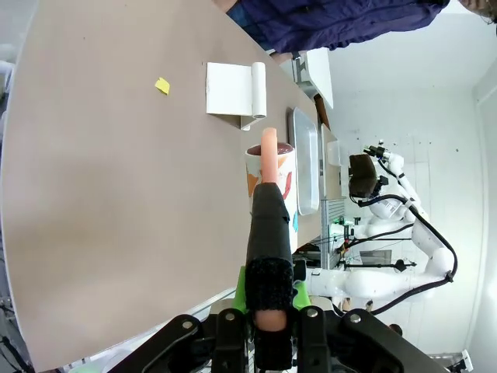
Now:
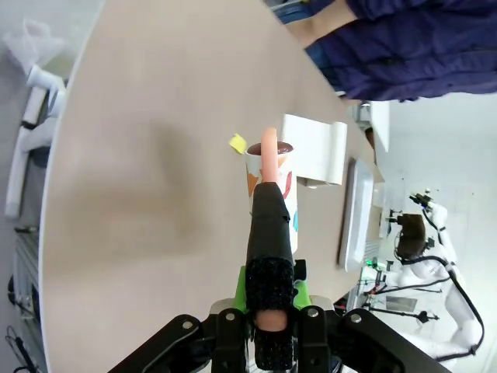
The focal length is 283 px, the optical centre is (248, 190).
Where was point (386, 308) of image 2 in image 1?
[362, 263]
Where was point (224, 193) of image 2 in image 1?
[155, 127]
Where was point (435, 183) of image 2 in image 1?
[390, 137]
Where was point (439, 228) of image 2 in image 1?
[398, 176]
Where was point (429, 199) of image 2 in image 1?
[384, 149]
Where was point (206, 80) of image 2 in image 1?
[129, 36]
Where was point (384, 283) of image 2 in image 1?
[353, 236]
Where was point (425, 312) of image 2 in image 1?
[401, 261]
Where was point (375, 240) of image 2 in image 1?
[338, 198]
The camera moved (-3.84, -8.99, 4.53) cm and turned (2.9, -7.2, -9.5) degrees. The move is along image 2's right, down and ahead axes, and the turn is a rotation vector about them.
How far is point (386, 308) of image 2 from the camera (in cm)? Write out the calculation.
In image 1: (362, 263)
Lens distortion: too large to triangulate
Depth ≈ 254.3 cm
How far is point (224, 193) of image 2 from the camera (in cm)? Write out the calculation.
In image 1: (155, 127)
Lens distortion: too large to triangulate
Depth ≈ 35.3 cm
